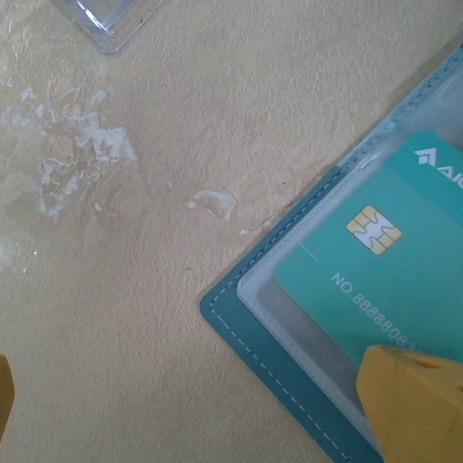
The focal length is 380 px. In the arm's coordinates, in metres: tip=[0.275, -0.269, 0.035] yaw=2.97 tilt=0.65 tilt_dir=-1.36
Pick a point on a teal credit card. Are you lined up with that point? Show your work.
Teal credit card: pixel (393, 270)
Going straight down, the gripper lands at: (202, 351)
Gap right in the picture ≈ 0.052 m
Gap up in the picture ≈ 0.023 m
Picture right, in the arm's axes = (cos(yaw), sin(yaw)) = (cos(2.97), sin(2.97)) = (-0.985, 0.171)
Picture up, in the arm's axes = (-sin(yaw), cos(yaw)) = (-0.171, -0.985)
Move = gap right × picture right + gap up × picture up = 0.052 × (-0.985, 0.171) + 0.023 × (-0.171, -0.985) = (-0.055, -0.014) m
Target = tip + move = (0.275, -0.269) + (-0.055, -0.014) = (0.220, -0.283) m
Length of the move = √((-0.055)² + (-0.014)²) = 0.057 m
Lined up (within 0.02 m)? 0.057 ≥ 0.02, so no
